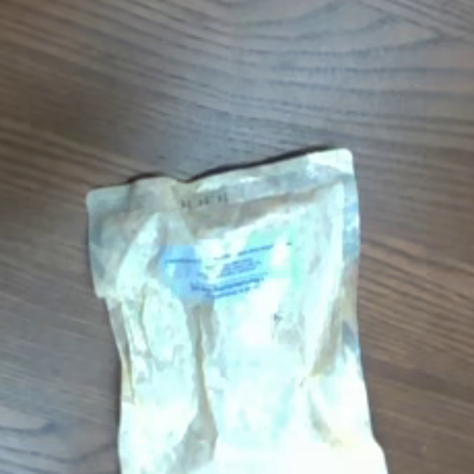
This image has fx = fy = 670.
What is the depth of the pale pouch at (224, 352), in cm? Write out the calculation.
Real size ≈ 13.7 cm
Edges: (120, 364), (357, 337)
Size in the image = √((357 - 120)² + (364 - 337)²) = 239 px
Depth = focal length × real size / size in the image = 670 × 13.7 / 239 = 38.4 cm
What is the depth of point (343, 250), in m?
0.374
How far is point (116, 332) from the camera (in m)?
0.373
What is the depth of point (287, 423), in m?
0.376
